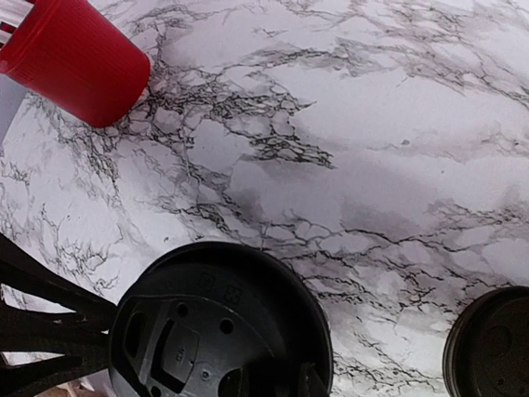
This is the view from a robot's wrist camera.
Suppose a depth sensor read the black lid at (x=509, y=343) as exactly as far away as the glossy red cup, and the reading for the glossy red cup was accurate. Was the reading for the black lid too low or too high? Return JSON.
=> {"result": "too high"}
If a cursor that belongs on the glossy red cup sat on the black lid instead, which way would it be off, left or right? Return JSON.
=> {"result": "right"}
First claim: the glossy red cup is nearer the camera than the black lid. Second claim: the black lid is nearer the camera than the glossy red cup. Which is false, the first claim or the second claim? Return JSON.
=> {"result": "the first claim"}
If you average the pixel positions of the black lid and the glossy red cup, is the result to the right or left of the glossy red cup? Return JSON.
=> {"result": "right"}
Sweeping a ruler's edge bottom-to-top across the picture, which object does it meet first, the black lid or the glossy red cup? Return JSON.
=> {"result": "the black lid"}
